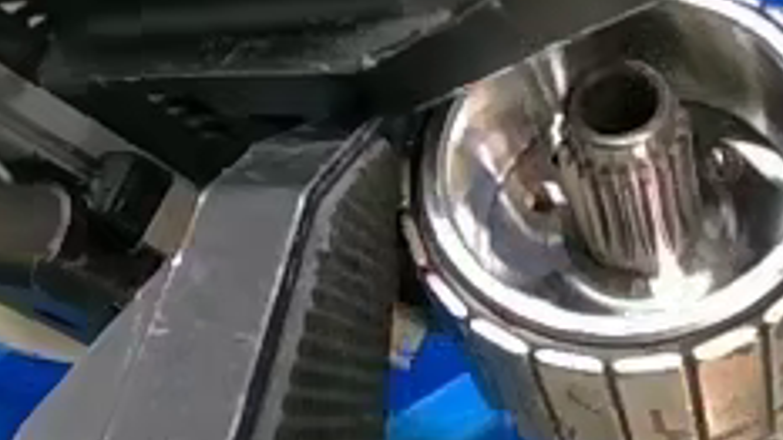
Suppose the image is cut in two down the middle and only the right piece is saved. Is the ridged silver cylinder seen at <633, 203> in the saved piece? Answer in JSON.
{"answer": "yes"}

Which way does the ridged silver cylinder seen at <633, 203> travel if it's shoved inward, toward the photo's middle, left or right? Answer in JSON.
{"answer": "left"}

